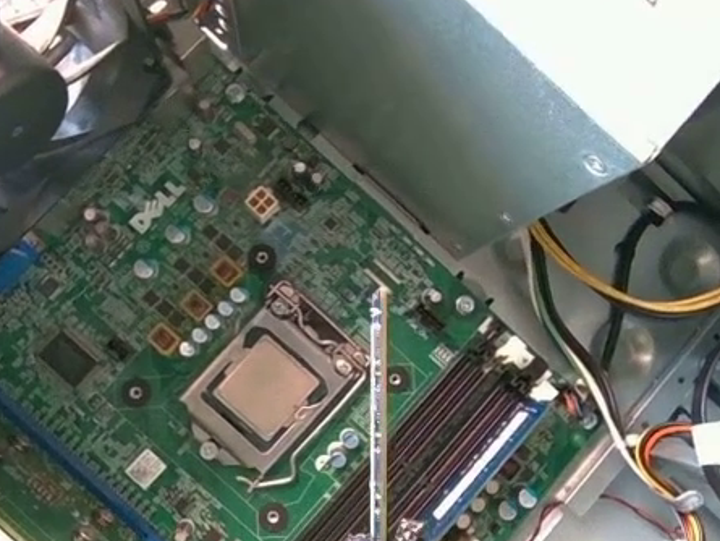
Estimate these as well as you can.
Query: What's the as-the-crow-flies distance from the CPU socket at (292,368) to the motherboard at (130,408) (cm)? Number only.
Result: 6.8
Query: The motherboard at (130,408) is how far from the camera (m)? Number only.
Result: 0.260
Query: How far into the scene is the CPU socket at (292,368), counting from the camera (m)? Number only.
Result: 0.261
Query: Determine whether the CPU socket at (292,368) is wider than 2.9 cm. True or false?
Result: True.
